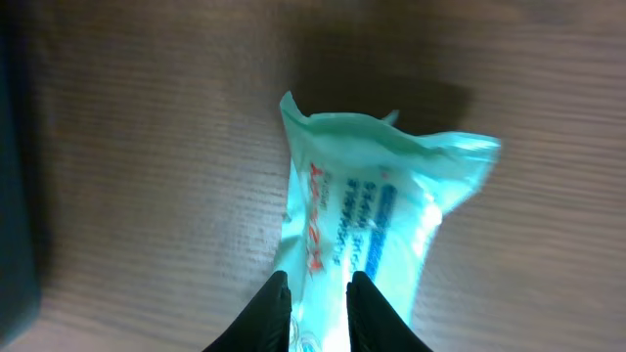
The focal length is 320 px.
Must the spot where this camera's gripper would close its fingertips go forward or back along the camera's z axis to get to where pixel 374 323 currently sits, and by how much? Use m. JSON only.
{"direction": "back", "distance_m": 0.030}

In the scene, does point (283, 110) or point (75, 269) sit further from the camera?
point (75, 269)

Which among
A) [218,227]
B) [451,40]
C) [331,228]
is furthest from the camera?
[218,227]

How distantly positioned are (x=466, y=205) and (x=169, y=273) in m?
0.152

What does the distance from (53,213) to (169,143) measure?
7.8cm

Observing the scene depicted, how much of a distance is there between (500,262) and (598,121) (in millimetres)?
74

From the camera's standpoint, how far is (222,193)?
0.508 ft

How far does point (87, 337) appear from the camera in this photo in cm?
18.0

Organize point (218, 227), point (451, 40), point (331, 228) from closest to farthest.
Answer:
point (331, 228)
point (451, 40)
point (218, 227)

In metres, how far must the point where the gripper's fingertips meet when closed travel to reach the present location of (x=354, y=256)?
0.021

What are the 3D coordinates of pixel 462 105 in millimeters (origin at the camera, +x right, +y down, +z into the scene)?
(64, -31, 137)

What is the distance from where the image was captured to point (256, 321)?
6.5cm

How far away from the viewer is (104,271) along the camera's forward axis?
0.557 ft

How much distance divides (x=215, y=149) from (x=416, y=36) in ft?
0.335

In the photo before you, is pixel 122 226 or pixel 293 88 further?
pixel 122 226

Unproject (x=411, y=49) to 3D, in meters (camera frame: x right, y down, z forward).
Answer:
(0.041, -0.054, 0.134)

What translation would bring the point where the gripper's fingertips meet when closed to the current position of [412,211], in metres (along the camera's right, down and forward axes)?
(0.034, -0.022, 0.013)

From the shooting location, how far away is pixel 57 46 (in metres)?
0.147

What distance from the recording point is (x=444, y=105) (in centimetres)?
13.8

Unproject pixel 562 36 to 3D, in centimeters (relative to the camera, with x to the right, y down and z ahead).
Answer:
(10.1, -5.7, 12.8)

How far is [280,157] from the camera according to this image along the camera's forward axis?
0.149m

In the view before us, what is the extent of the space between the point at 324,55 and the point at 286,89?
0.022 m

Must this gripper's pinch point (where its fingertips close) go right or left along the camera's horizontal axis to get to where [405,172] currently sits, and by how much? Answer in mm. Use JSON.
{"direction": "right", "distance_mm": 31}

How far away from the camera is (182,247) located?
163 mm

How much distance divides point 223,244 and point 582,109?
174 mm

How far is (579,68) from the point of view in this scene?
0.427 feet
